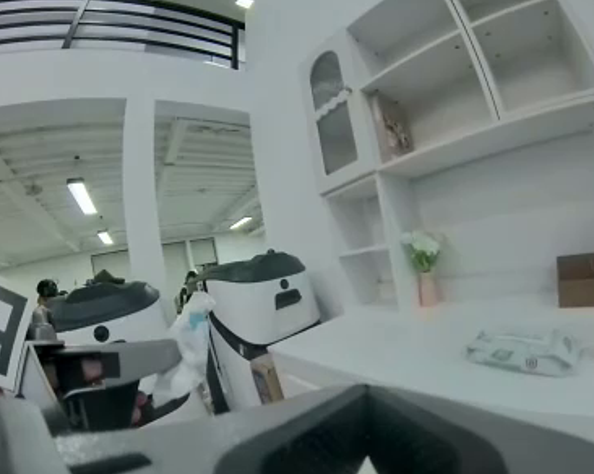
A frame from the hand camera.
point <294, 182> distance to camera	1.6 m
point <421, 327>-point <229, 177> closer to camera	point <421, 327>
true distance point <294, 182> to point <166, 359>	1.4 m
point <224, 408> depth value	1.2 m
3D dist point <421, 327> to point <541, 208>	0.5 m
